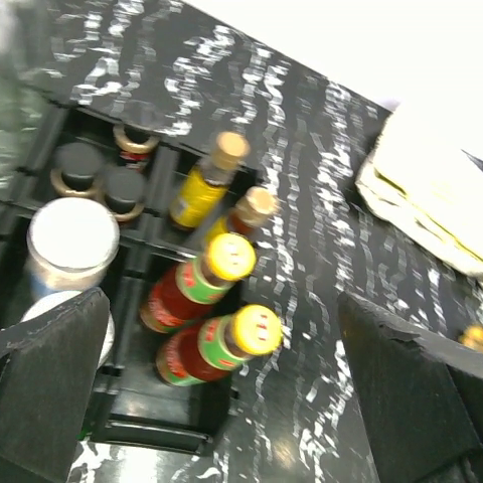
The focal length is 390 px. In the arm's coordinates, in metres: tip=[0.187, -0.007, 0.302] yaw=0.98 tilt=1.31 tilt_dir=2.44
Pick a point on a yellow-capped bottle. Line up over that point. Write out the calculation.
Yellow-capped bottle: pixel (206, 183)
Spot straight below the gripper: (124, 363)
Error right in the image ≈ 0.057 m
Error up in the image ≈ 0.179 m
Image right, in the arm's axes = (cos(yaw), sin(yaw)) = (cos(0.98), sin(0.98)) = (0.557, 0.830)
Image up, in the arm's axes = (-sin(yaw), cos(yaw)) = (-0.830, 0.557)
Move = error right × image right + error up × image up = 0.057 × (0.557, 0.830) + 0.179 × (-0.830, 0.557) = (-0.117, 0.147) m
New position = tip + move = (0.187, -0.007) + (-0.117, 0.147) = (0.070, 0.140) m
Distance to move = √((-0.117)² + 0.147²) = 0.188 m
Lined up to begin with (within 0.02 m)? 0.188 ≥ 0.02, so no
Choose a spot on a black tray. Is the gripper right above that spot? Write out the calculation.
Black tray: pixel (144, 412)
Spot straight below the gripper: (124, 363)
Error right in the image ≈ 0.037 m
Error up in the image ≈ -0.037 m
Image right, in the arm's axes = (cos(yaw), sin(yaw)) = (cos(0.98), sin(0.98)) = (0.557, 0.830)
Image up, in the arm's axes = (-sin(yaw), cos(yaw)) = (-0.830, 0.557)
Move = error right × image right + error up × image up = 0.037 × (0.557, 0.830) + (-0.037) × (-0.830, 0.557) = (0.051, 0.010) m
New position = tip + move = (0.187, -0.007) + (0.051, 0.010) = (0.238, 0.003) m
Distance to move = √(0.051² + 0.010²) = 0.052 m
Lined up (within 0.02 m)? 0.052 ≥ 0.02, so no
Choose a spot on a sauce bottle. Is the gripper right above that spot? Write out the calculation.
Sauce bottle: pixel (191, 287)
Spot straight below the gripper: (124, 363)
Error right in the image ≈ 0.036 m
Error up in the image ≈ 0.054 m
Image right, in the arm's axes = (cos(yaw), sin(yaw)) = (cos(0.98), sin(0.98)) = (0.557, 0.830)
Image up, in the arm's axes = (-sin(yaw), cos(yaw)) = (-0.830, 0.557)
Move = error right × image right + error up × image up = 0.036 × (0.557, 0.830) + 0.054 × (-0.830, 0.557) = (-0.025, 0.060) m
New position = tip + move = (0.187, -0.007) + (-0.025, 0.060) = (0.162, 0.053) m
Distance to move = √((-0.025)² + 0.060²) = 0.065 m
Lined up (within 0.02 m)? 0.065 ≥ 0.02, so no
